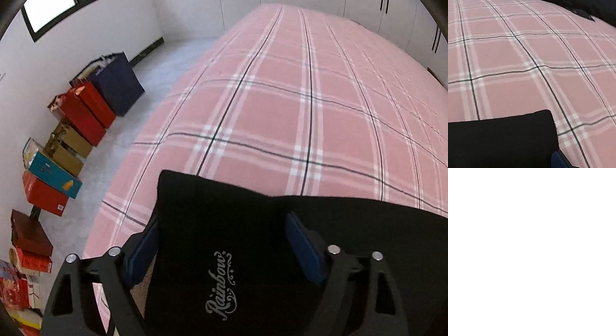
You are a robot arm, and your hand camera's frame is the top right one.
Can you measure pixel column 516, row 103 to pixel column 525, row 8, in centimeters?
Answer: 32.7
Which is nearer to the camera, would you say: pixel column 588, row 99 or pixel column 570, row 61?
Answer: pixel column 588, row 99
What distance separates pixel column 459, row 31 from the camera, in centimeters?
Answer: 23.8
